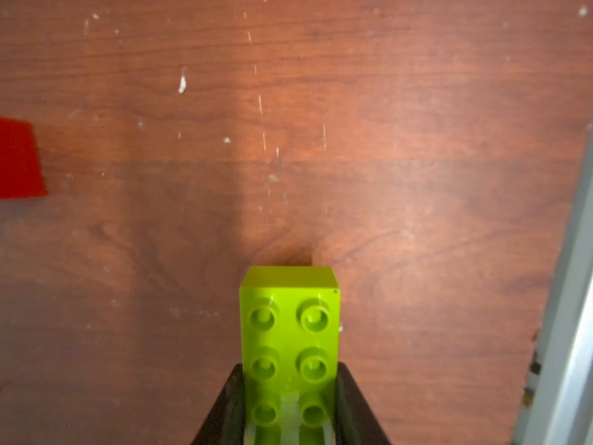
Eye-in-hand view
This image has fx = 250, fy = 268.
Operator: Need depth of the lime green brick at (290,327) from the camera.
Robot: 0.072 metres
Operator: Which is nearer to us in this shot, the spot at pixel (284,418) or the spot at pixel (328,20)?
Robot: the spot at pixel (284,418)
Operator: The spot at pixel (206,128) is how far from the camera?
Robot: 0.108 metres
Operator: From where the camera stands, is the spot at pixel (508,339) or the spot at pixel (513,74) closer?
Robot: the spot at pixel (513,74)
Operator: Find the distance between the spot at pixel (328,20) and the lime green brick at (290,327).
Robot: 0.103 metres
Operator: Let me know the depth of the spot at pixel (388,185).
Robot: 0.106 metres
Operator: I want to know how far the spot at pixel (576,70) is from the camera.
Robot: 0.093 metres
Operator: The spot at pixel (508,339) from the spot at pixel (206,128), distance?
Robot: 0.163 metres
